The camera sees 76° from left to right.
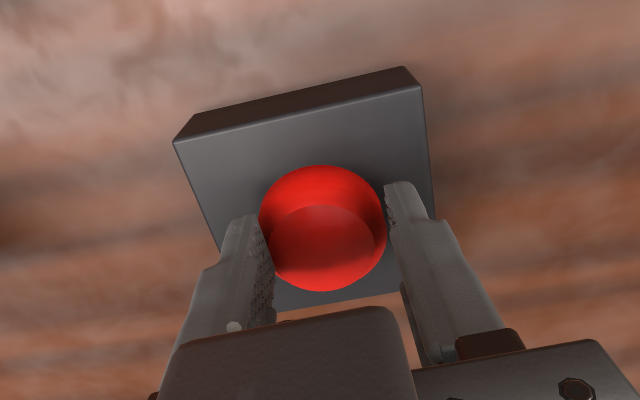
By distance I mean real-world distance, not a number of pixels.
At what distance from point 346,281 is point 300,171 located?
4.9cm

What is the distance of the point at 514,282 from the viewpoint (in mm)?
247

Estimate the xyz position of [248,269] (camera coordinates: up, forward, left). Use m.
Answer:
(-0.021, 0.124, 0.022)

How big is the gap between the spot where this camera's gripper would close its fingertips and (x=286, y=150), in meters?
0.04

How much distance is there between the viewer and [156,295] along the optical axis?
25.0 centimetres

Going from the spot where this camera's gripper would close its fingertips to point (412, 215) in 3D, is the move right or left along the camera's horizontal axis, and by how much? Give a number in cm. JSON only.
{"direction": "right", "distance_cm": 2.6}

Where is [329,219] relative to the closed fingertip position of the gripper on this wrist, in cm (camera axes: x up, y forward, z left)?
(0.4, -0.5, -0.1)

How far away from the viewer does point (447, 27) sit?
177mm

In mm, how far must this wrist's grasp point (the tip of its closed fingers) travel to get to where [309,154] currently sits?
31

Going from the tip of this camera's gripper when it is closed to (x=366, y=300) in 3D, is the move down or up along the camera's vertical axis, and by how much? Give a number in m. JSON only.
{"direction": "down", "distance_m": 0.051}

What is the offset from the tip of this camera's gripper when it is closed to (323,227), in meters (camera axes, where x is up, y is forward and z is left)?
(0.001, -0.004, 0.001)

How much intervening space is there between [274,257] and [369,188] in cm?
4.7

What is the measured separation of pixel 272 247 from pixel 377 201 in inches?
1.82

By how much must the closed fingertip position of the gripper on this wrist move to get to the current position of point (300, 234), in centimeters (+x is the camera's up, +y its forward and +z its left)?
(-0.2, -0.2, 1.0)

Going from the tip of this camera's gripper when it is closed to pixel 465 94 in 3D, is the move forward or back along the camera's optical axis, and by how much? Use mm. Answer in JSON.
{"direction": "forward", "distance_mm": 33}

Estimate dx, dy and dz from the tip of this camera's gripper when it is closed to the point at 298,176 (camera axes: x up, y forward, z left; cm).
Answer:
(2.1, 0.4, 1.1)

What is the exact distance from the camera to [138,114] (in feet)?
0.64

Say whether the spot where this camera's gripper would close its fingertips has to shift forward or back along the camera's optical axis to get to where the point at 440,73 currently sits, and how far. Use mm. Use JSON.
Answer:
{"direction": "forward", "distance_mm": 28}

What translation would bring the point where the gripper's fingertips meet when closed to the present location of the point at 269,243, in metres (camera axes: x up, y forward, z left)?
(-0.006, 0.002, 0.022)

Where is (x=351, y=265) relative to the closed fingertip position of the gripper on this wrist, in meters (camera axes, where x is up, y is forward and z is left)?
(-0.015, 0.006, -0.010)
